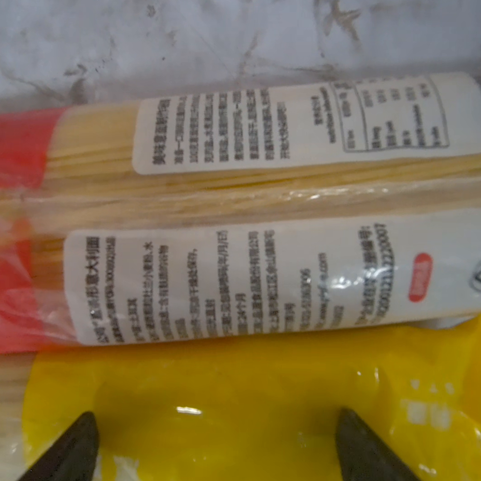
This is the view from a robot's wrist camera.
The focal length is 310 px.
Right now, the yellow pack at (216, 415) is 0.6 cm from the gripper tips.
